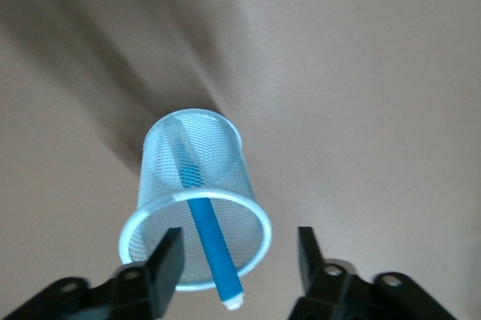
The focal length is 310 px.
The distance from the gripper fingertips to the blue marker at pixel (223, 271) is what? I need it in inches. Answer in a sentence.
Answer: It measures 1.8 in.
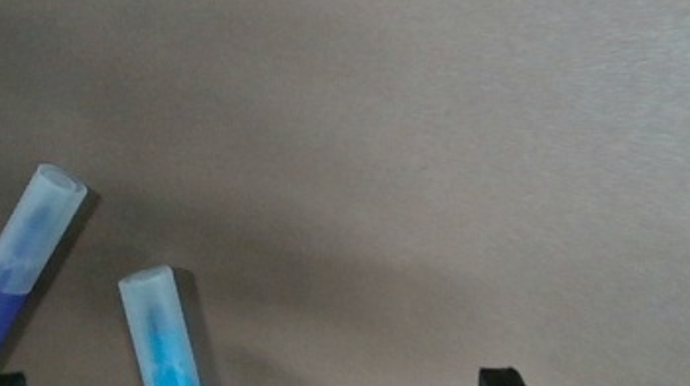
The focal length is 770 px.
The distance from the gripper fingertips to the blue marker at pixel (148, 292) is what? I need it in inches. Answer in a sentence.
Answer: It measures 2.1 in.
